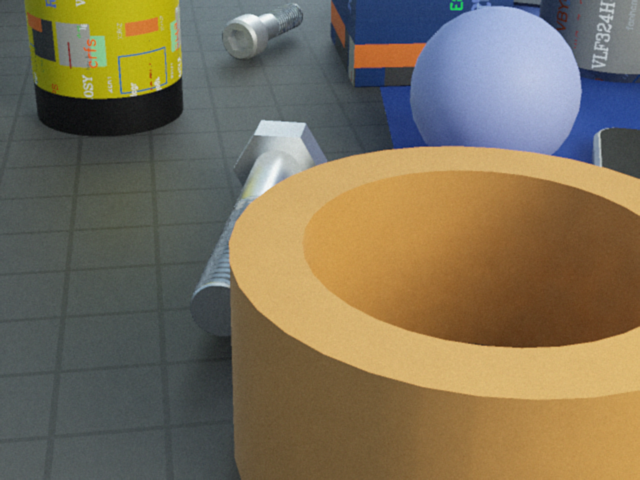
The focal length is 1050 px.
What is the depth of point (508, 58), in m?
0.326
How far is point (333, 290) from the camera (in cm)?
24.4
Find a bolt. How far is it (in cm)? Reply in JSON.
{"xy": [257, 31], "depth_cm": 46.6}
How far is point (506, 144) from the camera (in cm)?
33.3
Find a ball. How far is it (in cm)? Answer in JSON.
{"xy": [496, 83], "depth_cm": 32.6}
